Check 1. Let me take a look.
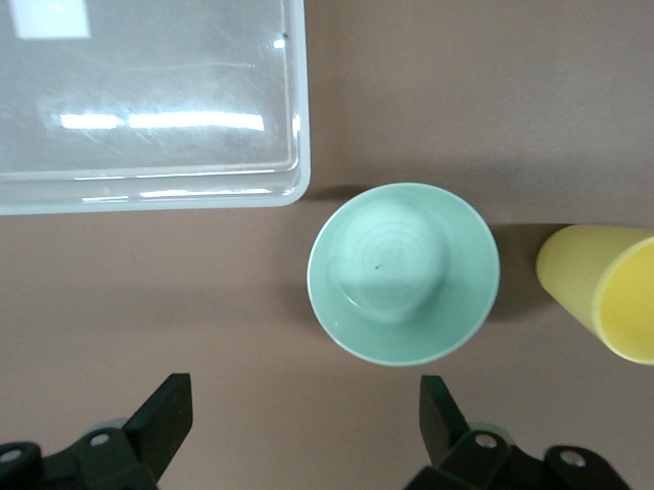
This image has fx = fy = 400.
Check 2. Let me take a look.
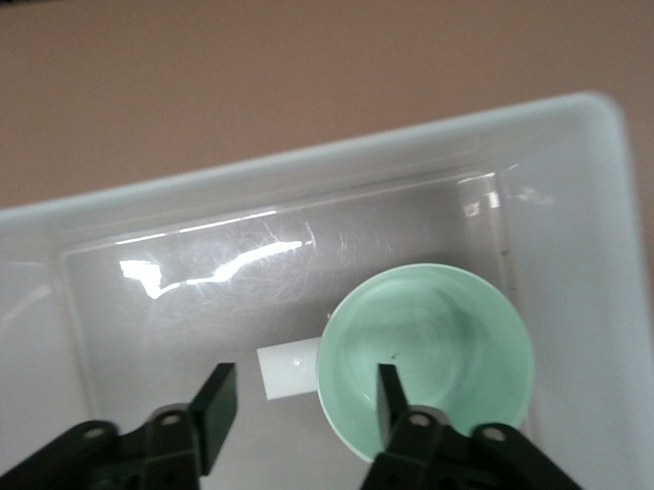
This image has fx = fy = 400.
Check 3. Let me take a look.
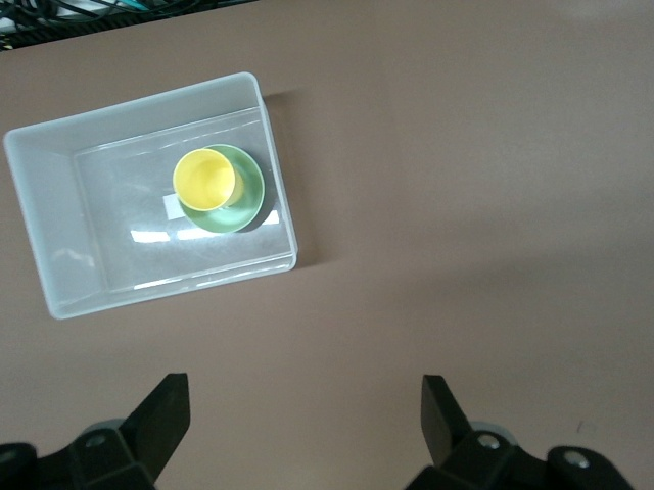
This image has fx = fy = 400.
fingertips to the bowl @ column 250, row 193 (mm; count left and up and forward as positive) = [95, 104, 366]
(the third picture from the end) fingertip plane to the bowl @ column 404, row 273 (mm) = 130
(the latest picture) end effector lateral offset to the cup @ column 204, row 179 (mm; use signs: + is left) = 150
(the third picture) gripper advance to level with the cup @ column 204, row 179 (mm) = 350
